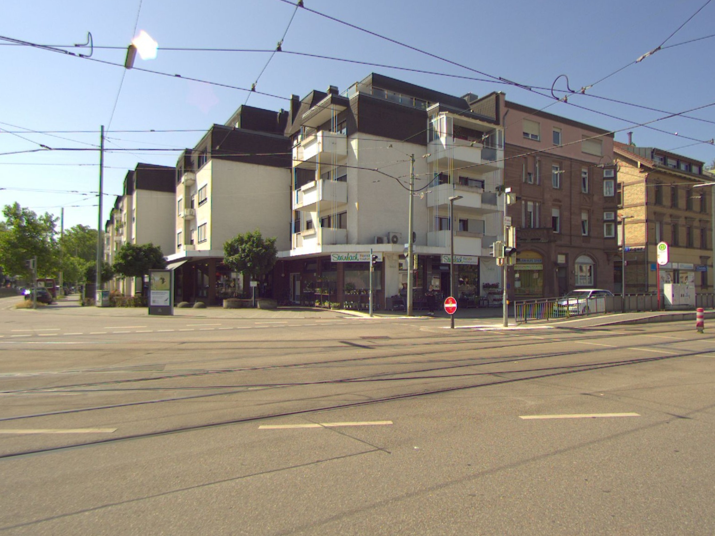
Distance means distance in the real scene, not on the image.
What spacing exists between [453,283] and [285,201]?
1414 cm

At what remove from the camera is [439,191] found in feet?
92.2

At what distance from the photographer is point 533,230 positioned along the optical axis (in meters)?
33.4

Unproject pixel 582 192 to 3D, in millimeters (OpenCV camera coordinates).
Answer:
(18688, -6040, 38227)

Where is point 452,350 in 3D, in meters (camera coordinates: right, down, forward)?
(2.20, 1.82, 10.53)

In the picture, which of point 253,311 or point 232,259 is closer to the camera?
point 253,311

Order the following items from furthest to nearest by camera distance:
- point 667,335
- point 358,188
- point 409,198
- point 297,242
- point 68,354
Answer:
point 297,242, point 358,188, point 409,198, point 667,335, point 68,354

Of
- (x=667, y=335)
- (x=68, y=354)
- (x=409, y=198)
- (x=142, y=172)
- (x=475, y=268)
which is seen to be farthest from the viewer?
(x=142, y=172)

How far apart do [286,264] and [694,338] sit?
87.1 ft

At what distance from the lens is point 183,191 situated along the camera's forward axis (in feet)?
124

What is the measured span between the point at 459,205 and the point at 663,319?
12950mm

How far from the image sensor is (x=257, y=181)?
3375 cm

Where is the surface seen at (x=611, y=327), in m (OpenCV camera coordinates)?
(9.06, 2.05, 16.37)

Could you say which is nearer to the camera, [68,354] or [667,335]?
[68,354]

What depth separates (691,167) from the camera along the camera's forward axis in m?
49.9

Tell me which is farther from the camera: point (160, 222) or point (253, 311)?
point (160, 222)

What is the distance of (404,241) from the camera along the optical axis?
93.2ft

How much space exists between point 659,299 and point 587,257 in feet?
45.8

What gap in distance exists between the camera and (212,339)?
12402mm

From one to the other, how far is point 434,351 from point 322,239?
17.1 m

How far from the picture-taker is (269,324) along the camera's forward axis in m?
17.8

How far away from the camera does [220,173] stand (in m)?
32.3

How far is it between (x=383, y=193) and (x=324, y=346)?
1790 centimetres
